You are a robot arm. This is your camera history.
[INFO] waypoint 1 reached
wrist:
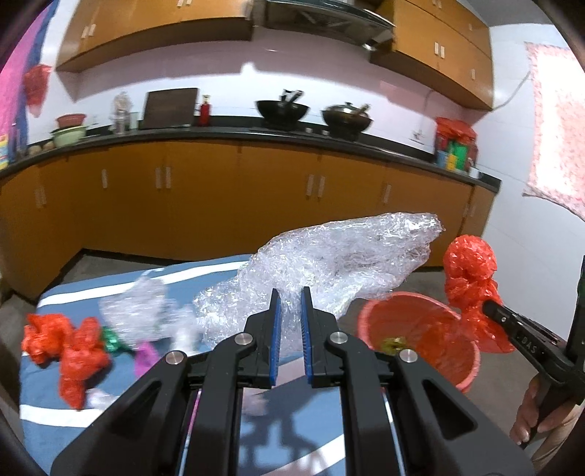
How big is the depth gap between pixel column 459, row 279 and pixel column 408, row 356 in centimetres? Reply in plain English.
Pixel column 459, row 279 is 12.8 cm farther back.
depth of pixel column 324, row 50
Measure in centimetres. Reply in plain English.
Looks like 120.1 cm.
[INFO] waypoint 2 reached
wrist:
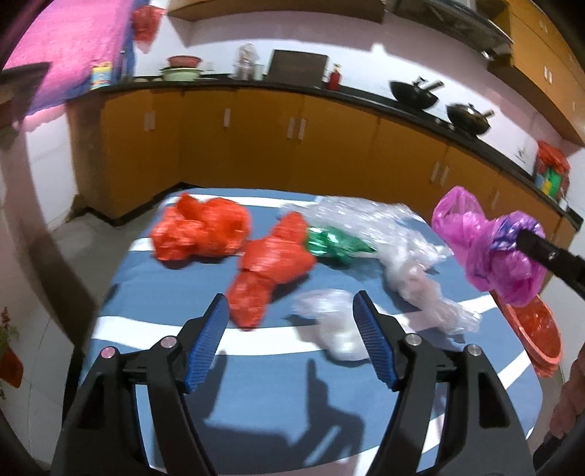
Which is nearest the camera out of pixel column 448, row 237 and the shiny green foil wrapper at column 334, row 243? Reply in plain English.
Pixel column 448, row 237 is nearer.
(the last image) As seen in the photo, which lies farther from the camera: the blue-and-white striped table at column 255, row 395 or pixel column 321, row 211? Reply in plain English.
Probably pixel column 321, row 211.
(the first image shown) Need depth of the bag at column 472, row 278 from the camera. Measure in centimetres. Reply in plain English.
Approximately 17.8 cm.
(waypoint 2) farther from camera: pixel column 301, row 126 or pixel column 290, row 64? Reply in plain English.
Pixel column 290, row 64 is deeper.
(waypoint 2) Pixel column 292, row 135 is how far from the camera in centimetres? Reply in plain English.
I'd estimate 106.3 cm.
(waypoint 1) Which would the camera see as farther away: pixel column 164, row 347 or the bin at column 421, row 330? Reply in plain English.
That would be the bin at column 421, row 330.
